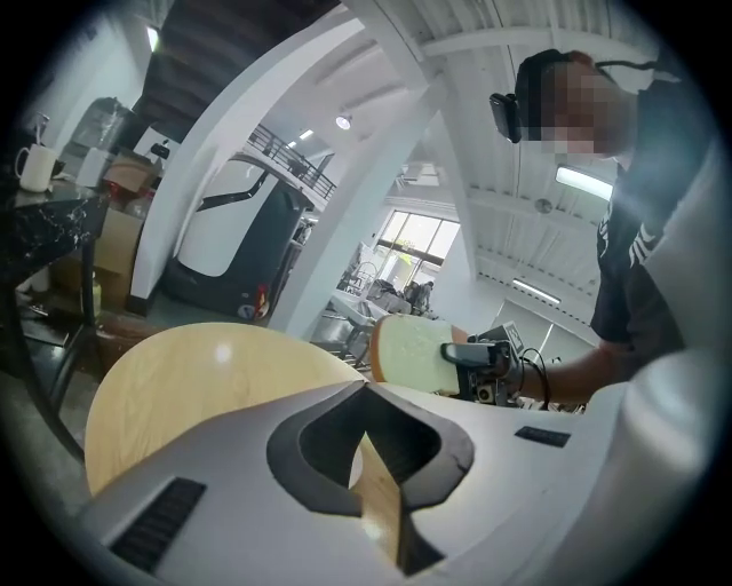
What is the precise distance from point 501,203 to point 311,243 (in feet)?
7.714

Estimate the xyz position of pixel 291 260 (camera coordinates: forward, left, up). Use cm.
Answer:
(132.6, 60.9, 28.0)

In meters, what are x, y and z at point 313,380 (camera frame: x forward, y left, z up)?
(0.372, 0.122, -0.201)

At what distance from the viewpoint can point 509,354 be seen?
0.727 feet

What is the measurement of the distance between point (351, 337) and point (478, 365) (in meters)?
0.817

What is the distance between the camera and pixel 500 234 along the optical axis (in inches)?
99.20

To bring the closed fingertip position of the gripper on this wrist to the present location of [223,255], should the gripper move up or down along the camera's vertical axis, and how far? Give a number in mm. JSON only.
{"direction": "up", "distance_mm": 287}

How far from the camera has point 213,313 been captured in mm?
894

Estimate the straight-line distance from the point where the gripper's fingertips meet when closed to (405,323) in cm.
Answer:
13.1

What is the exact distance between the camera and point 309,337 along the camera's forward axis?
1068 mm

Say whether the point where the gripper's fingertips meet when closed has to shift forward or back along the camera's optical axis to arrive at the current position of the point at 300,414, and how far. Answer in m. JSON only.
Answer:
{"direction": "back", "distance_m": 0.044}

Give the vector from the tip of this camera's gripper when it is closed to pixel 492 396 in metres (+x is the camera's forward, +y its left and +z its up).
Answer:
(0.105, -0.191, -0.108)

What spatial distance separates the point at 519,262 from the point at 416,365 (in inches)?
165.26

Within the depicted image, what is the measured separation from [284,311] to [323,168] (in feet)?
22.997

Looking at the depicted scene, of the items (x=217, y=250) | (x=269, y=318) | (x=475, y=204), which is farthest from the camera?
(x=475, y=204)

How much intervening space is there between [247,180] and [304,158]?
614.6 cm

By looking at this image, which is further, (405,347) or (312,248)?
(312,248)

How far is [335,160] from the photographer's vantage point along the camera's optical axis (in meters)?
5.567

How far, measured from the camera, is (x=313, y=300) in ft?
3.202

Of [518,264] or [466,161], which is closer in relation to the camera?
[466,161]

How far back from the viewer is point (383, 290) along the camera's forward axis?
8.579 ft

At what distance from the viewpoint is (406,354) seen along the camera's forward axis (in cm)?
21.1

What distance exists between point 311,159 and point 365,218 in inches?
268.86

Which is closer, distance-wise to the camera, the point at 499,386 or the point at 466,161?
the point at 499,386

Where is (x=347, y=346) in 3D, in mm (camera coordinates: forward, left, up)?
(992, 113, -303)

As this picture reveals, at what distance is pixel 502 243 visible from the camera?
8.924 feet

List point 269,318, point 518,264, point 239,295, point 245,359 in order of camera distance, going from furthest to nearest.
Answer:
1. point 518,264
2. point 269,318
3. point 239,295
4. point 245,359
